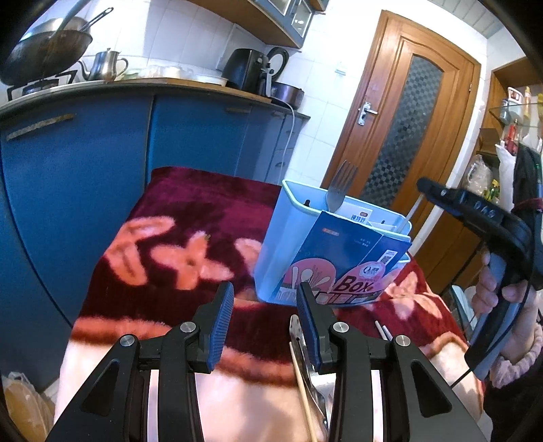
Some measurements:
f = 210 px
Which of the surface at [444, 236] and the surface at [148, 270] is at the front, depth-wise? the surface at [148, 270]
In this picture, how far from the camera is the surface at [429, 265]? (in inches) around 40.9 in
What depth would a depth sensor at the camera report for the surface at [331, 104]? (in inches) around 48.8 in
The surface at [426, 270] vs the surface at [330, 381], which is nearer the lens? the surface at [330, 381]
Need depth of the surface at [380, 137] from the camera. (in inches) around 46.5 in
